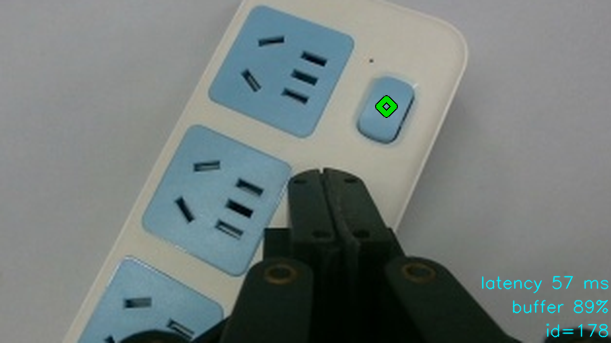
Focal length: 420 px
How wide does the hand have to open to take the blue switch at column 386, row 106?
1.2 centimetres.
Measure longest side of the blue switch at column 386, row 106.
1.8 centimetres.
